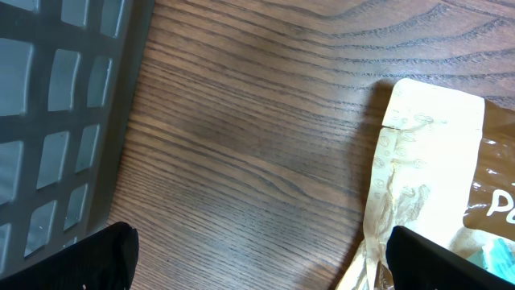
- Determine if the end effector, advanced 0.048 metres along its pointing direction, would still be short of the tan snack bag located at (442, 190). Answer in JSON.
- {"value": false}
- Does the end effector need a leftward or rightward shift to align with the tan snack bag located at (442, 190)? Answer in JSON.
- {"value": "right"}
